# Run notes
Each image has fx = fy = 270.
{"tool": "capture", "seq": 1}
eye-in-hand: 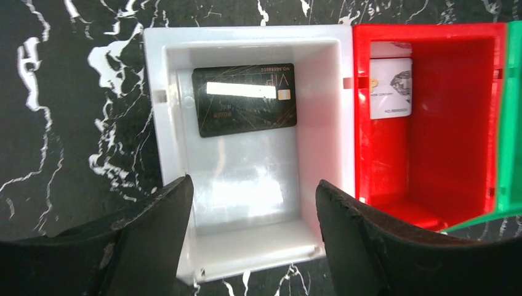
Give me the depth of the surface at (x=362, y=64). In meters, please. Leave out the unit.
0.163
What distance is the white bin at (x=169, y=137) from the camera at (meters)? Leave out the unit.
0.147
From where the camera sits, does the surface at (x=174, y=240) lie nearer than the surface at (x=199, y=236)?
Yes
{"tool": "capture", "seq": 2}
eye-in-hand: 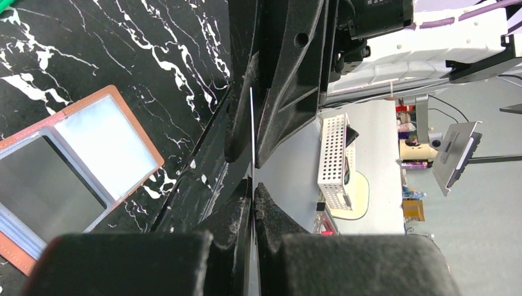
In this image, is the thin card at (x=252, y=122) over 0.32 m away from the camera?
No
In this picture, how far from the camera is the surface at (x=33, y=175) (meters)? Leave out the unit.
0.208
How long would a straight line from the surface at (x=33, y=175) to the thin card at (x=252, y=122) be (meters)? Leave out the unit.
0.182
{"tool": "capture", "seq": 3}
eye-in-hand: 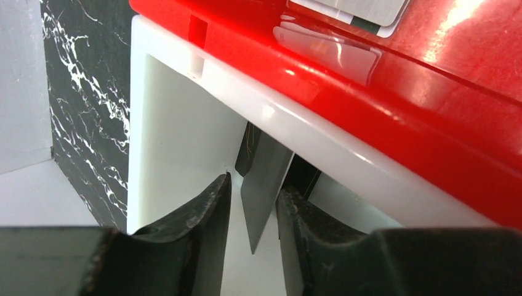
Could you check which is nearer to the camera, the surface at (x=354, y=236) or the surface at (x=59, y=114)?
surface at (x=354, y=236)
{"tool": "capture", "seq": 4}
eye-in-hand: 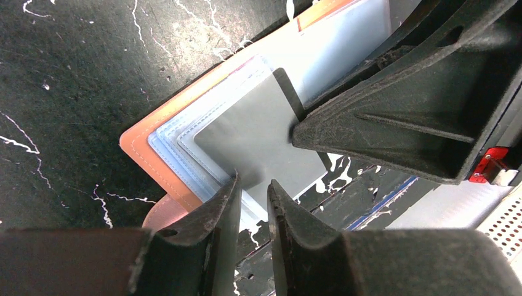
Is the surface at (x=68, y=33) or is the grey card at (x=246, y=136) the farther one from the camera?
grey card at (x=246, y=136)
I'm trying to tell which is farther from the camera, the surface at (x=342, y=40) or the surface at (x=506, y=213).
surface at (x=506, y=213)
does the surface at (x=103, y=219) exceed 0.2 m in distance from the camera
No
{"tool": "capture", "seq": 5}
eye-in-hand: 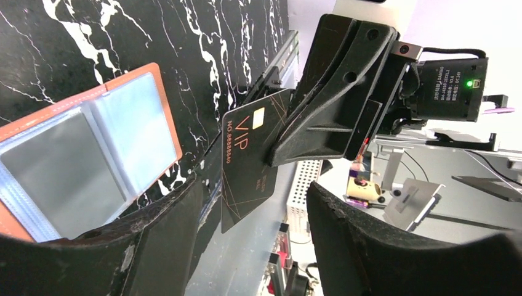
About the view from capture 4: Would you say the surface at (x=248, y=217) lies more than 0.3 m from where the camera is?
No
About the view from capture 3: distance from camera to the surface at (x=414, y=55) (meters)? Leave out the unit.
0.107
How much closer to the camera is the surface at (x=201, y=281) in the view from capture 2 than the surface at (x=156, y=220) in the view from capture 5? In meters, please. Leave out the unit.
0.052
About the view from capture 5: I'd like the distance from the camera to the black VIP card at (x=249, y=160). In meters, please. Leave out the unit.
0.154
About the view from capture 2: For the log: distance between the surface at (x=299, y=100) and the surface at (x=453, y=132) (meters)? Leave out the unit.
0.848
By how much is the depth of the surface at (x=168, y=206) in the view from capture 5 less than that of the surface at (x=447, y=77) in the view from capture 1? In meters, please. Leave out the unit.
0.123
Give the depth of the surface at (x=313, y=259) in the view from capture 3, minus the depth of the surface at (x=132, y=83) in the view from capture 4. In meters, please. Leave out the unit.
-0.045
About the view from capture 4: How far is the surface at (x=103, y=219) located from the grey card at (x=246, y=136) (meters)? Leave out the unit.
0.081
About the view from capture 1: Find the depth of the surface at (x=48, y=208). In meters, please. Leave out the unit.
0.209
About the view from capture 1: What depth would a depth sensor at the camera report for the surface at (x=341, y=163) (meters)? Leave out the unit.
0.175
